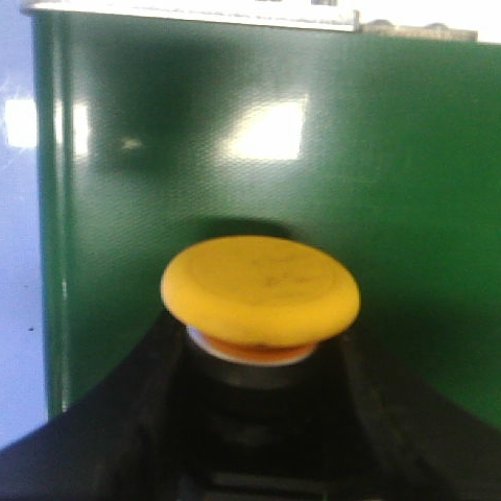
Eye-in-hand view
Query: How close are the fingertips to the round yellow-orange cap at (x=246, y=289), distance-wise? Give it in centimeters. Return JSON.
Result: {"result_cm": 2.7}
